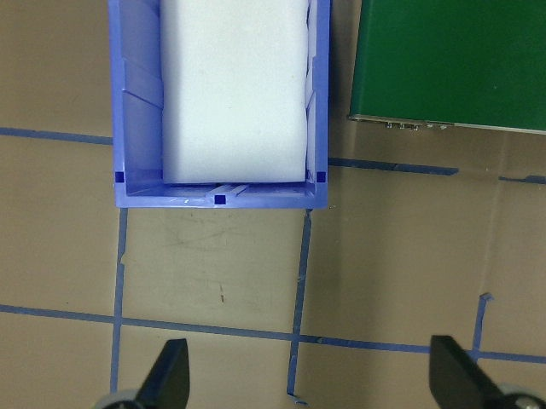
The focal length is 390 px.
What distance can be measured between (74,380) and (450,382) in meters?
0.57

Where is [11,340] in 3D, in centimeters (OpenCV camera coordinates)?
(-36.8, 18.8, 54.5)

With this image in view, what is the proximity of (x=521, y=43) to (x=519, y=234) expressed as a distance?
0.766ft

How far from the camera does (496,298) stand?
0.52 meters

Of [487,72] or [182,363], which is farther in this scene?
[487,72]

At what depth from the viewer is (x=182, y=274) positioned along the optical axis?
525 millimetres

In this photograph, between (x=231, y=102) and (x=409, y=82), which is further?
(x=231, y=102)

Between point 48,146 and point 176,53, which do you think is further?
point 48,146

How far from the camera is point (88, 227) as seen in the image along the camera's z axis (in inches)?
20.51

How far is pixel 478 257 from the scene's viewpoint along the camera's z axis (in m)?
0.51

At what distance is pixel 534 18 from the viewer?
405mm

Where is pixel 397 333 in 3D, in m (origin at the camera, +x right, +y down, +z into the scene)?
(0.161, 0.172, 0.526)

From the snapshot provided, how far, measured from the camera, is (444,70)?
16.32 inches

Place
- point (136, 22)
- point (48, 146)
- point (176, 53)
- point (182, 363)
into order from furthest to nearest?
1. point (48, 146)
2. point (176, 53)
3. point (136, 22)
4. point (182, 363)

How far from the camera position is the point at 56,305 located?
1.760 ft

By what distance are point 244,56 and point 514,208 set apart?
0.39 m

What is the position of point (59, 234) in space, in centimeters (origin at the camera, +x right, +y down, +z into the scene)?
(-28.8, 4.0, 52.4)

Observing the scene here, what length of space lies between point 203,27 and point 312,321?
39.1 cm

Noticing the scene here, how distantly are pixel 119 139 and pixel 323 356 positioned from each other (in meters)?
0.38

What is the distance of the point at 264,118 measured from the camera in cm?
46.7

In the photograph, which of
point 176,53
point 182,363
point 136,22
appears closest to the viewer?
point 182,363

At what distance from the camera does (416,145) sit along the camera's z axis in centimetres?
49.3

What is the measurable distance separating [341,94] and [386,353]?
34.6 cm
